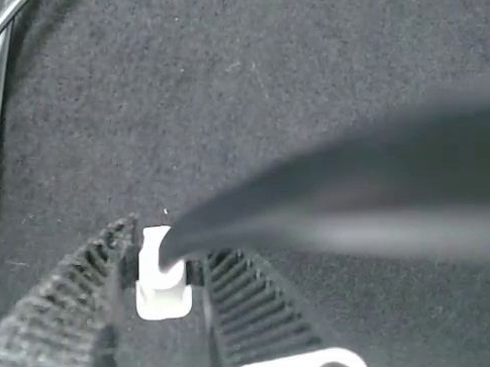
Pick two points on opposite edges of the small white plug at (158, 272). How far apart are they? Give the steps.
Physical size: about 1.2 cm
Edges: (138, 272), (185, 272)
Size in the image = 185 - 138 = 47 px
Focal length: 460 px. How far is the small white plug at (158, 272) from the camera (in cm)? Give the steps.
Distance = focal length * physical size / size in the image = 460 * 1.2 / 47 = 11.7 cm
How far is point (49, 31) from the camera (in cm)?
17.4
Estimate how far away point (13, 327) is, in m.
0.091
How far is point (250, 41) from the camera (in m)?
0.169
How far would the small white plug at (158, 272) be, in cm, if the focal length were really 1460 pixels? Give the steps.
Distance = focal length * physical size / size in the image = 1460 * 1.2 / 47 = 37.3 cm
